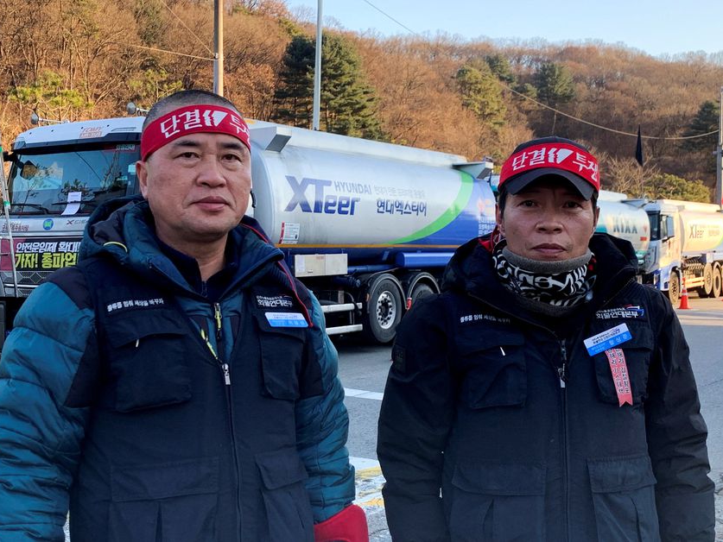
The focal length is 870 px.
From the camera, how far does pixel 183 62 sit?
118ft

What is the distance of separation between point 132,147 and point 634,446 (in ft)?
27.9

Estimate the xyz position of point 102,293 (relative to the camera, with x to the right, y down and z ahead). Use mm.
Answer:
(-600, 51, 1993)

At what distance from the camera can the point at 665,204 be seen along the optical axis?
91.9 ft

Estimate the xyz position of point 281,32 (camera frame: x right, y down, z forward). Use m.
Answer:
(-4.47, -13.27, 48.20)

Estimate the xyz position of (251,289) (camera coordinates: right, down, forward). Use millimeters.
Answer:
(-279, 47, 2205)

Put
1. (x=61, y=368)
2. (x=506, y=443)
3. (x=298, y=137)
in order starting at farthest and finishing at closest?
(x=298, y=137) > (x=506, y=443) > (x=61, y=368)

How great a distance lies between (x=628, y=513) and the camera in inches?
89.8

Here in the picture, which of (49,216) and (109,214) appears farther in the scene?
(49,216)

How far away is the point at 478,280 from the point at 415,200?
11452 mm

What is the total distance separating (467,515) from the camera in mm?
2283

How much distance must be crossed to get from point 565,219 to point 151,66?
33.8 metres

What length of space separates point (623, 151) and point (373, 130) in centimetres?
3774

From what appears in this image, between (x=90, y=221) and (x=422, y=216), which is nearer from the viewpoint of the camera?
(x=90, y=221)

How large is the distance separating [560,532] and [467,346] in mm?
529

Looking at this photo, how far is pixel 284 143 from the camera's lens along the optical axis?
11414mm

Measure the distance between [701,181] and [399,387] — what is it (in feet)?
266

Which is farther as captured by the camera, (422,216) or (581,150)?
(422,216)

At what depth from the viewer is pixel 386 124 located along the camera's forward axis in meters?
49.2

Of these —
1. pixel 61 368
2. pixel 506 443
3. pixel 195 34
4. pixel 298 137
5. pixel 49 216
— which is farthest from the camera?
pixel 195 34

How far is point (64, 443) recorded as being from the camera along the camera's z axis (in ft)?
6.29

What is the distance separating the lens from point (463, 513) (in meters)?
2.29

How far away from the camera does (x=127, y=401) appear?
6.36 feet
